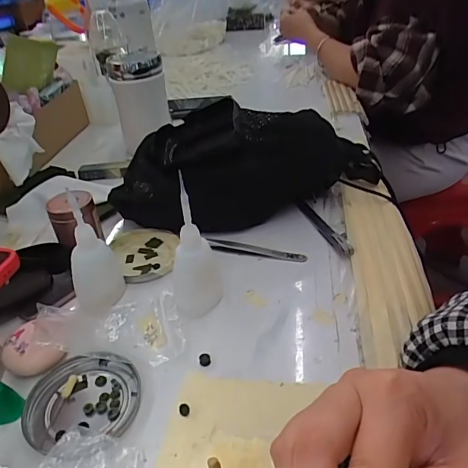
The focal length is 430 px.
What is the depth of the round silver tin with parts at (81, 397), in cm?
30.5
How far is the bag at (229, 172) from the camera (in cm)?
47.7
